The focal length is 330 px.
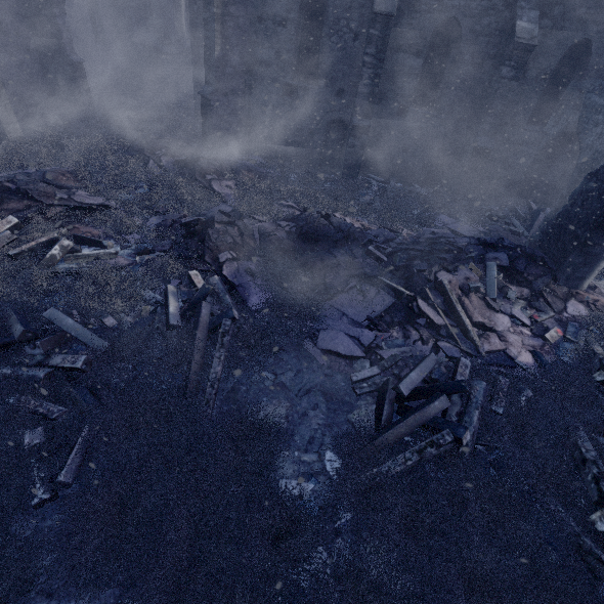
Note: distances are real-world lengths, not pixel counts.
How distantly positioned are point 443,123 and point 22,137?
14610 mm

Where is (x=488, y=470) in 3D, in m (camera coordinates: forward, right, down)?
(4.50, 2.57, 2.30)

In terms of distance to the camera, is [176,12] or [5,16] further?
[176,12]

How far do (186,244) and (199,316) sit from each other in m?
2.49

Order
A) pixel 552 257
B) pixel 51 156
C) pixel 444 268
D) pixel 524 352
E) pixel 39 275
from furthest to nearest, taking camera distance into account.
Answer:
pixel 51 156 > pixel 552 257 > pixel 444 268 > pixel 524 352 > pixel 39 275

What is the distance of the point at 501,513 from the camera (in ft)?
12.5

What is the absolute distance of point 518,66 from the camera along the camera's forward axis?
9.73 metres

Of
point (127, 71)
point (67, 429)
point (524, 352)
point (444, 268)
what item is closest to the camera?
point (67, 429)

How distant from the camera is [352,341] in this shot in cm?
580

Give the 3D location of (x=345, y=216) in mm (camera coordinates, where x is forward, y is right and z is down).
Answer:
(9360, 1264, -2472)

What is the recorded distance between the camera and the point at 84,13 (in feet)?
49.3

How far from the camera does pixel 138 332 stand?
5304 millimetres

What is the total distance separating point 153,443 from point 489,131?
42.7 ft

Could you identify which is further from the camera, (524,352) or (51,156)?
(51,156)

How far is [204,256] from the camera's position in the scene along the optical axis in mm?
6787

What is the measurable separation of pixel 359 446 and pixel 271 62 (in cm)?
1230

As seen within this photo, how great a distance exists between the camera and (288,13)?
10.2 metres

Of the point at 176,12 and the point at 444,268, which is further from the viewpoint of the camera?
the point at 176,12

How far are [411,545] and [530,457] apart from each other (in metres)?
2.27

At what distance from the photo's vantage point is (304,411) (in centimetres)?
493

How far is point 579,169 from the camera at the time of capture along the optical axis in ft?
31.5

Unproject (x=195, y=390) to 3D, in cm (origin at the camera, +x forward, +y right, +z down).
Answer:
(459, -148, 122)

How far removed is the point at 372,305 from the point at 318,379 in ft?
6.92
